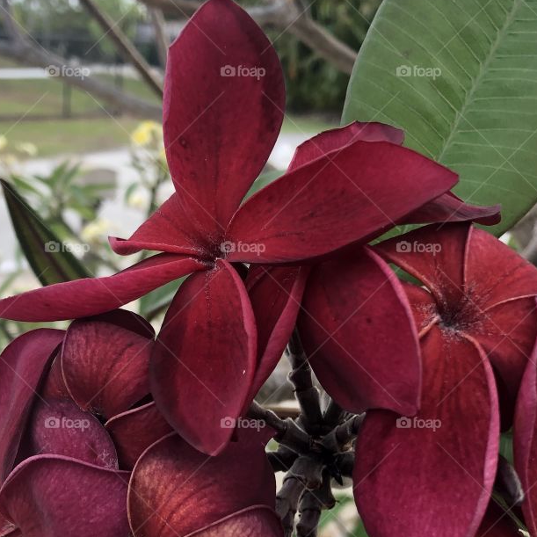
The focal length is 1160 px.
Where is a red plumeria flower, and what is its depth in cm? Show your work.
Pixel: (232, 229)
Opposite edges: (157, 404), (279, 63)
Apparent size = sqrt((279 - 157)^2 + (404 - 63)^2) = 362 px
Real size: about 7.6 cm
Depth = focal length * real size / apparent size = 1160 * 7.6 / 362 = 24.4 cm
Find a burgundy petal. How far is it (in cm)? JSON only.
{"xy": [431, 465], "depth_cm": 23.3}
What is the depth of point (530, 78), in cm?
29.6
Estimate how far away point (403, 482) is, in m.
0.235
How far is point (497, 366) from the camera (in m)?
0.239
